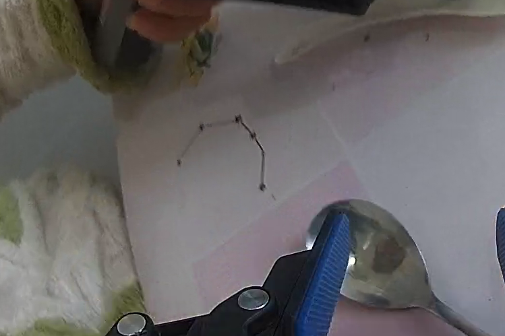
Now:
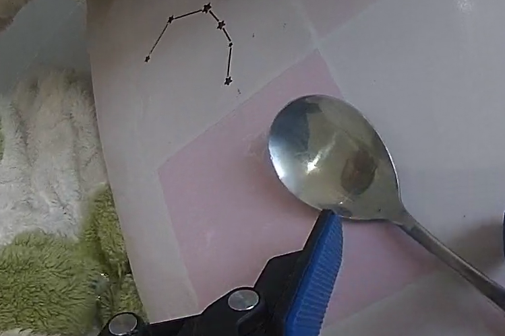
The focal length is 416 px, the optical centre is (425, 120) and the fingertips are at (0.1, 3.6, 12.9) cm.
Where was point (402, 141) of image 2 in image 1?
[430, 237]
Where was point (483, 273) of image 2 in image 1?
out of view
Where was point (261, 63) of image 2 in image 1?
[293, 171]
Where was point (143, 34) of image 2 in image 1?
[174, 139]
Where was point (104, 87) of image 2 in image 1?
[133, 187]
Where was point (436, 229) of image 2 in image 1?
[464, 312]
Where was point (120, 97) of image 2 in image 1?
[151, 197]
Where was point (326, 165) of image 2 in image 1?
[362, 261]
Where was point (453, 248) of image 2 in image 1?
[480, 325]
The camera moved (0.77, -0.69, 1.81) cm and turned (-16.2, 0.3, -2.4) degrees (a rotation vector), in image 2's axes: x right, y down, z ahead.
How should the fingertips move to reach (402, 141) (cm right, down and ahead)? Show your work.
In image 1: (430, 237)
Lens distortion: too large to triangulate
Depth ≈ 13.9 cm
Right of the camera = (x − centre x) × depth ÷ focal length = (402 − 425) × 13.9 ÷ 416 = -0.8 cm
Down from the camera = (y − centre y) × depth ÷ focal length = (141 − 120) × 13.9 ÷ 416 = 0.7 cm
From the fingertips = (right, down, depth) − fingertips = (-0.8, 0.7, 13.9) − (0.1, 3.6, 12.9) = (-0.9, -2.9, 1.0) cm
Would the fingertips close on that exact spot? no
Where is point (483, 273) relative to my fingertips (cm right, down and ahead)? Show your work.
In image 1: out of view, so can't triangulate
Depth ≈ 12.3 cm
Right of the camera ≈ 1.8 cm
Down from the camera ≈ 4.8 cm
From the fingertips = (right, down, depth) − fingertips = (1.8, 4.8, 12.3) − (0.1, 3.6, 12.9) = (1.7, 1.2, -0.6) cm
Would the fingertips close on that exact spot? yes
